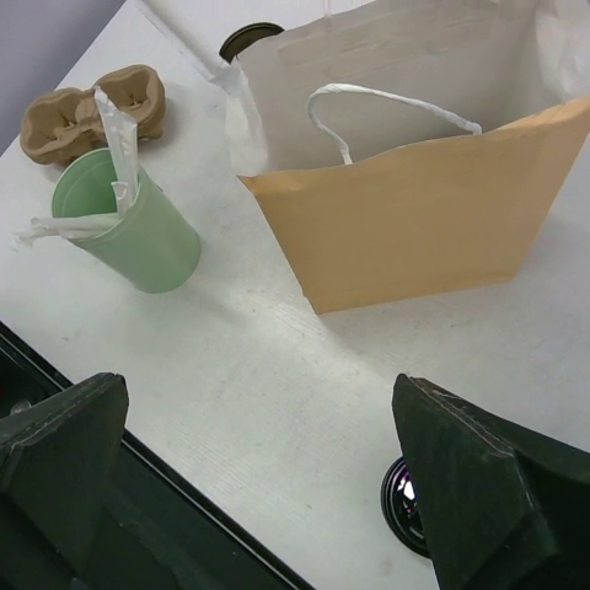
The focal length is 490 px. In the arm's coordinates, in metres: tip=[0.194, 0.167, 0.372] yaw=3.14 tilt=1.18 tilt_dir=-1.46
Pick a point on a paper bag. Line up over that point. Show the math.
Paper bag: pixel (436, 208)
Going straight down, the gripper lands at: (349, 417)
Error right in the image ≈ 0.084 m
Error up in the image ≈ 0.134 m
Image right, in the arm's axes = (cos(yaw), sin(yaw)) = (cos(3.14), sin(3.14)) = (-1.000, 0.002)
Image up, in the arm's axes = (-sin(yaw), cos(yaw)) = (-0.002, -1.000)
Move = error right × image right + error up × image up = 0.084 × (-1.000, 0.002) + 0.134 × (-0.002, -1.000) = (-0.084, -0.134) m
Target = tip + move = (0.194, 0.167) + (-0.084, -0.134) = (0.110, 0.033) m
Distance to move = √((-0.084)² + (-0.134)²) = 0.158 m
Lined up already (within 0.02 m)? 0.158 ≥ 0.02, so no
